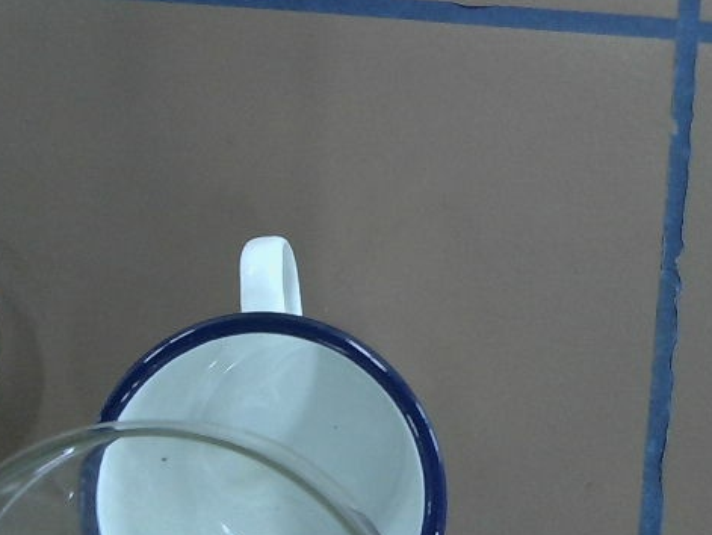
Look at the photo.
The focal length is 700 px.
Does point (454, 346) lie beyond 18 centimeters of the camera?

yes

Tell me the distance from the viewpoint to point (275, 213).

31.3 centimeters

Looking at this photo, what's the depth of point (544, 142)?

31.0 centimeters

